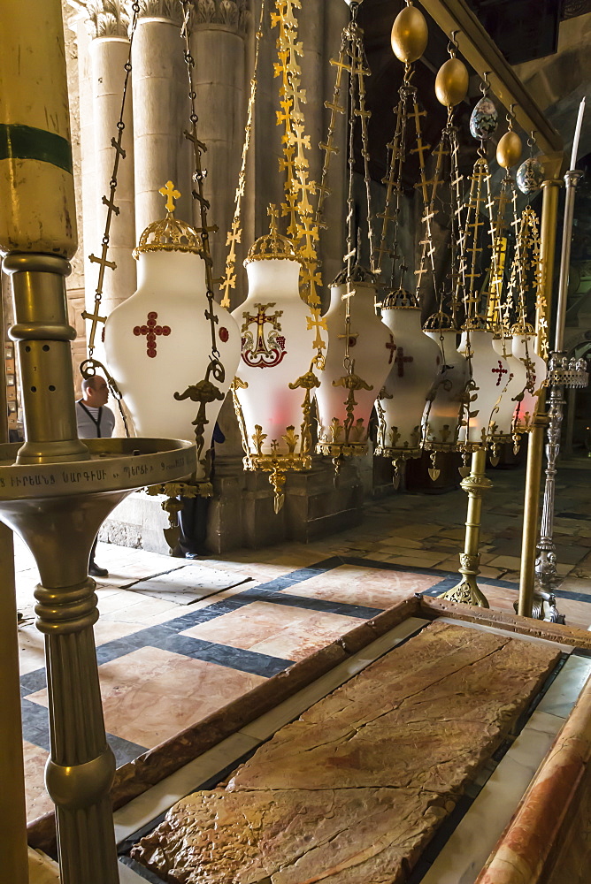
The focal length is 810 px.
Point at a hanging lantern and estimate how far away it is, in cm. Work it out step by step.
Location: (171, 338)
Endpoints: (163, 189), (197, 481)
Apparent size = √((197 - 163)² + (481 - 189)²) = 294 px
Physical size ≈ 55.5 cm
Distance = focal length · physical size / apparent size = 810 · 55.5 / 294 = 152.9 cm
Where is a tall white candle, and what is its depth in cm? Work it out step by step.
Location: (577, 134)
Endpoints: (571, 168), (583, 97)
Apparent size = √((583 - 571)² + (168 - 97)²) = 72 px
Physical size ≈ 35.9 cm
Distance = focal length · physical size / apparent size = 810 · 35.9 / 72 = 403.9 cm
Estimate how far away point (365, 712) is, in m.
2.011
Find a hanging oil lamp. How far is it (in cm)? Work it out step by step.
Location: (274, 362)
Endpoints: (272, 206), (277, 511)
Apparent size = √((277 - 272)² + (511 - 206)²) = 305 px
Physical size ≈ 68.0 cm
Distance = focal length · physical size / apparent size = 810 · 68.0 / 305 = 180.6 cm
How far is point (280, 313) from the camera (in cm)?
177.3
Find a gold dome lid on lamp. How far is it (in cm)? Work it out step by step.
Location: (169, 231)
Endpoints: (165, 251), (172, 182)
Apparent size = √((172 - 165)² + (251 - 182)²) = 69 px
Physical size ≈ 14.5 cm
Distance = focal length · physical size / apparent size = 810 · 14.5 / 69 = 170.2 cm
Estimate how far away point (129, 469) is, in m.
1.112
